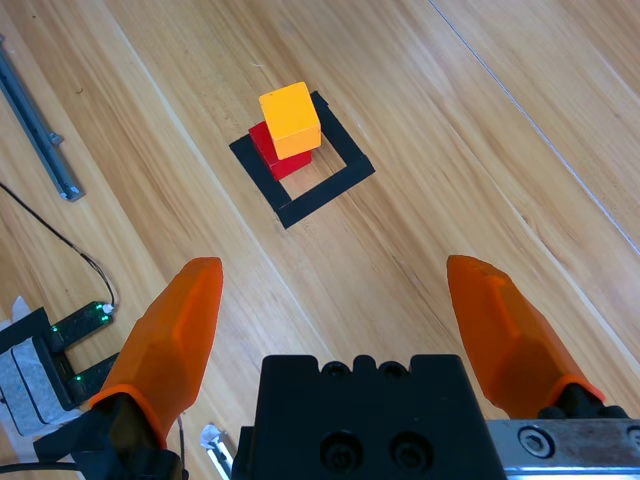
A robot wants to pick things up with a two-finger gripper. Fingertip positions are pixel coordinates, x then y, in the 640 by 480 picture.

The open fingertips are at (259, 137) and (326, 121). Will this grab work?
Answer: Yes

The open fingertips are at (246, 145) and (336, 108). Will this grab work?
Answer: Yes

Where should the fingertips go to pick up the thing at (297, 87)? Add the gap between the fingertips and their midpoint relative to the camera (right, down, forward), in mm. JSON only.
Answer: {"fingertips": [[258, 141], [326, 118]], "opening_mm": 61, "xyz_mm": [-23, -99, 329]}

